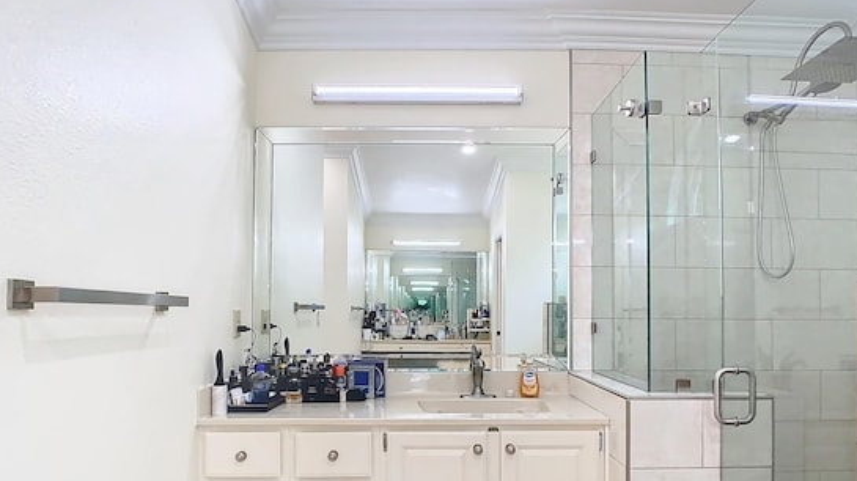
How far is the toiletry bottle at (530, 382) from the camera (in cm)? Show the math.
Edges: (529, 363), (529, 398)
Real size ≈ 16.6 cm
Apparent size = 398 − 363 = 35 px
Focal length ≈ 540 px
Depth = focal length × real size ÷ apparent size = 540 × 16.6 ÷ 35 = 256.1 cm
